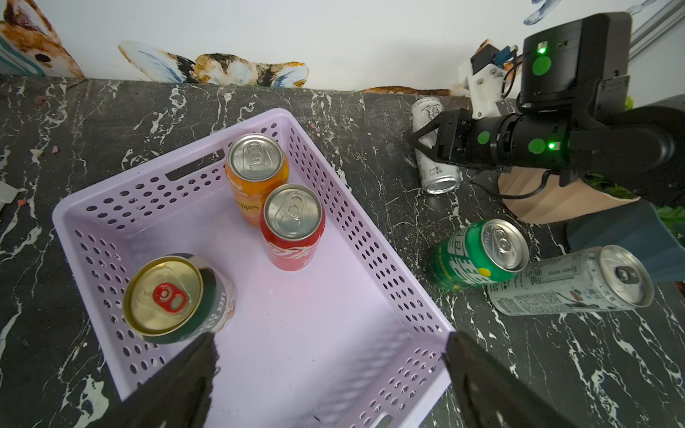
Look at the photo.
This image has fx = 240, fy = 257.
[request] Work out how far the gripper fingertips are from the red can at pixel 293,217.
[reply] 142 mm
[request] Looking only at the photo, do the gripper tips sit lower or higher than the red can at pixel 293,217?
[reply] lower
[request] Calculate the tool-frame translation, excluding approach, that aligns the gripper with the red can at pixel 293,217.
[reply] 39 mm to the left, 20 mm down
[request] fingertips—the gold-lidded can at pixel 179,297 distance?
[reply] 149 mm
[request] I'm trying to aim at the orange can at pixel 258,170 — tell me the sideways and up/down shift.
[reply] 76 mm to the left, 13 mm up
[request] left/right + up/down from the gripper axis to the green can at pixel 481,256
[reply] 153 mm to the right, 66 mm down
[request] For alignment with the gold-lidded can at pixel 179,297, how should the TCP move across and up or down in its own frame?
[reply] 119 mm to the left, 52 mm down
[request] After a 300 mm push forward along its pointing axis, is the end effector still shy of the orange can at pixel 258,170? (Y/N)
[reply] N
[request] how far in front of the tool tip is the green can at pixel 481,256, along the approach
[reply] 139 mm
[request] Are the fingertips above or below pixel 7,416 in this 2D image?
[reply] above
